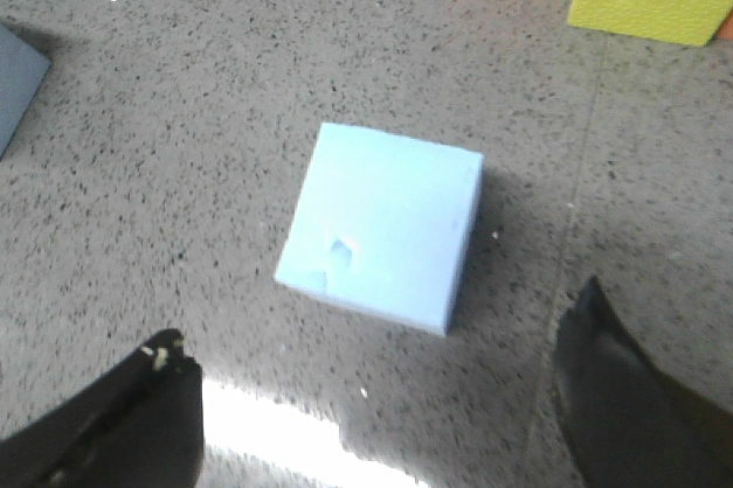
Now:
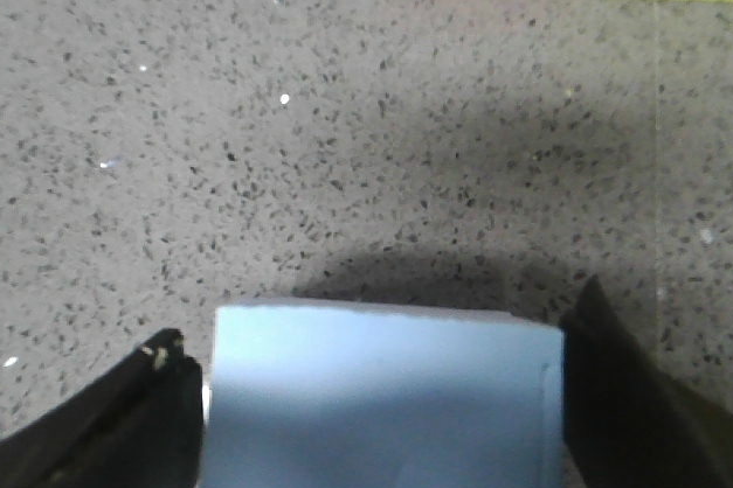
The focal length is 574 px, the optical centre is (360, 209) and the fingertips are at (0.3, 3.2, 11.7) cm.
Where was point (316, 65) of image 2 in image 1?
[394, 44]
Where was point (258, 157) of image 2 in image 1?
[350, 91]
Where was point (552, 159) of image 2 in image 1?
[525, 117]
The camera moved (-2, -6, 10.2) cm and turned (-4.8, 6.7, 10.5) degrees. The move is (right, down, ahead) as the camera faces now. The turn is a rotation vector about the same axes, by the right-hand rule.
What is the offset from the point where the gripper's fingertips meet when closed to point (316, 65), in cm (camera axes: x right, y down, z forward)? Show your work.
Same point in image 1: (394, 44)
Lens distortion: small
Corrected for the turn = (394, 44) rotated by (4.8, -6.7, -10.5) degrees = (291, -7)
Shift in y = -7 - 65 = -72 px
Pixels from centre = -7 - 209 = -216 px
Depth = (focal length * move down - pixels from centre * move ahead) / shift = (574 * (-6) - (-216) * 10.2) / (-72) = (-3444 - (-2203.2)) / (-72) = -1240.8 / (-72) = 17.2 cm
Right of the camera = (x - centre x) * depth / focal length = (316 - 360) * 17.2 / 574 = -1.3 cm
Down from the camera = (y - centre y) * depth / focal length = (65 - 209) * 17.2 / 574 = -4.3 cm
From the fingertips = (right, down, depth) - fingertips = (-1.3, -4.3, 17.2) - (0.3, 3.2, 11.7) = (-1.6, -7.5, 5.5) cm
Between the fingers? no
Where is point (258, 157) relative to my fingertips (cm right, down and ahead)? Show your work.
Same point in image 1: (350, 91)
Lens distortion: small
Corrected for the turn = (350, 91) rotated by (4.8, -6.7, -10.5) degrees = (255, 49)
Shift in y = 49 - 157 = -108 px
Pixels from centre = 49 - 209 = -160 px
Depth = (focal length * move down - pixels from centre * move ahead) / shift = (574 * (-6) - (-160) * 10.2) / (-108) = (-3444 - (-1632)) / (-108) = -1812 / (-108) = 16.8 cm
Right of the camera = (x - centre x) * depth / focal length = (258 - 360) * 16.8 / 574 = -3.0 cm
Down from the camera = (y - centre y) * depth / focal length = (157 - 209) * 16.8 / 574 = -1.5 cm
From the fingertips = (right, down, depth) - fingertips = (-3.0, -1.5, 16.8) - (0.3, 3.2, 11.7) = (-3.3, -4.7, 5.1) cm
Between the fingers? no
